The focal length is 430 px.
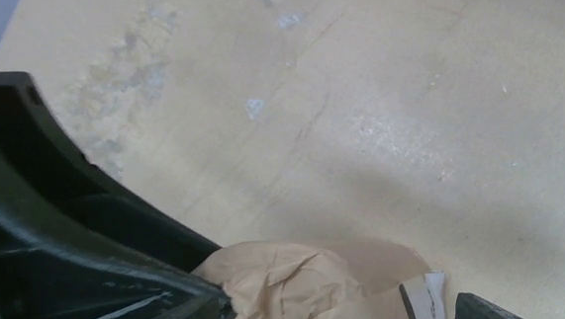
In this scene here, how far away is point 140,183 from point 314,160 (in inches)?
6.59

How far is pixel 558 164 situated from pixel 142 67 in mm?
342

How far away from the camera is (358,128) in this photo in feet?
0.956

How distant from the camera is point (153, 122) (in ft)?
1.279

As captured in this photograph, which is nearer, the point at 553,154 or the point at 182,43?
the point at 553,154

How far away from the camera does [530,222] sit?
228 mm

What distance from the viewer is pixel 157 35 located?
402 mm

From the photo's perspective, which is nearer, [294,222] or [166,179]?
[294,222]

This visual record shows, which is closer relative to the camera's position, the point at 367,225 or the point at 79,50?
the point at 367,225

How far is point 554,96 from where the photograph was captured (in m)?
0.231

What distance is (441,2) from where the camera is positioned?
0.274 m

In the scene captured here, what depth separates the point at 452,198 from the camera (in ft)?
0.829

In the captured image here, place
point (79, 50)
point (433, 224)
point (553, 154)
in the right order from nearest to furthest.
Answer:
point (553, 154)
point (433, 224)
point (79, 50)

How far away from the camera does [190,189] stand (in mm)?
359

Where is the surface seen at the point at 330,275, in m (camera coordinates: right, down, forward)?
(0.019, 0.045, 0.163)

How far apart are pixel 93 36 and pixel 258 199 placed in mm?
250

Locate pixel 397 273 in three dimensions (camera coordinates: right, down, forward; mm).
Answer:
(56, 56, 201)

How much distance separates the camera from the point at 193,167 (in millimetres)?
361

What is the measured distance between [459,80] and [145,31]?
0.282 metres

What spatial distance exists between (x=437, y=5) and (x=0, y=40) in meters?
0.506

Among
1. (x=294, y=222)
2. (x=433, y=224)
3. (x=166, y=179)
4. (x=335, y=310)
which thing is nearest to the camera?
(x=335, y=310)

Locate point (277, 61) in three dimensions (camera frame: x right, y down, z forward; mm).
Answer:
(-2, -73, 333)

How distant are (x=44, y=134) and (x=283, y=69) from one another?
18.9 centimetres
